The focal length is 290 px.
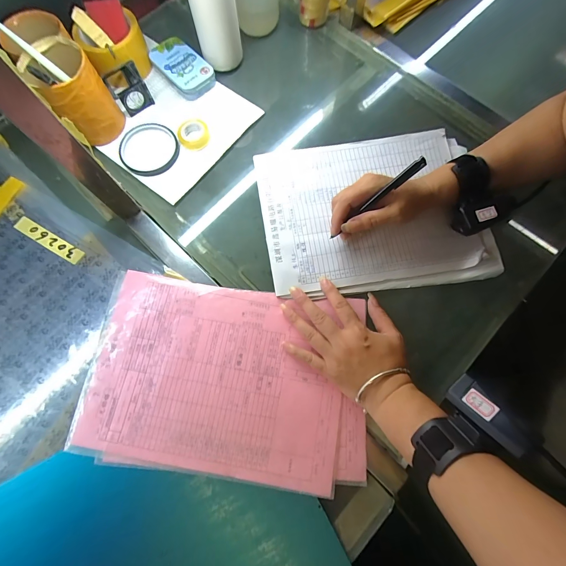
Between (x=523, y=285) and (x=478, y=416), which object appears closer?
(x=478, y=416)

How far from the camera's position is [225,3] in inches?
16.68

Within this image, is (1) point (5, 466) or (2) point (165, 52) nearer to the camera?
(1) point (5, 466)

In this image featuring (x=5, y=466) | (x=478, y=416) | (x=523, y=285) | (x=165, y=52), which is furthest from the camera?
(x=165, y=52)

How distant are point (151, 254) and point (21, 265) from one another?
0.568ft

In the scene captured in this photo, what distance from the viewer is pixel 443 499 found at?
23.4 centimetres

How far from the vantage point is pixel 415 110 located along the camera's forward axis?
1.583ft

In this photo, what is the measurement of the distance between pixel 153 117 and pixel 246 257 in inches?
11.80

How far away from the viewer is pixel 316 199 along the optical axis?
0.418 metres

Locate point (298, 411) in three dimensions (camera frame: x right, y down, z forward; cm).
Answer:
(1.9, 15.2, 34.7)

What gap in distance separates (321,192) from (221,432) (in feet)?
1.102

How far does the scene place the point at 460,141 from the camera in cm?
46.6

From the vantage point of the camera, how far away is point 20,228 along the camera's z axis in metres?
0.401

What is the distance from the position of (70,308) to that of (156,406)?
16.8cm

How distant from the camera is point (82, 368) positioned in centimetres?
35.3

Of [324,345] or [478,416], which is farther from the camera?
[324,345]

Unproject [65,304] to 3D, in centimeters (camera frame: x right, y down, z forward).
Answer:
(-27.8, 2.7, 37.3)

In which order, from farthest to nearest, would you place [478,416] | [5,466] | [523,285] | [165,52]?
1. [165,52]
2. [523,285]
3. [5,466]
4. [478,416]

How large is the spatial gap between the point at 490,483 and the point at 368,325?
0.633 feet

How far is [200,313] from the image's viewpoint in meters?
0.373

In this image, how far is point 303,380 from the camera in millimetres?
355

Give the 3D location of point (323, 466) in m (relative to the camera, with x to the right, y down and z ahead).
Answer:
(0.045, 0.206, 0.329)

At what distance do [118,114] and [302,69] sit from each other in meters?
0.358
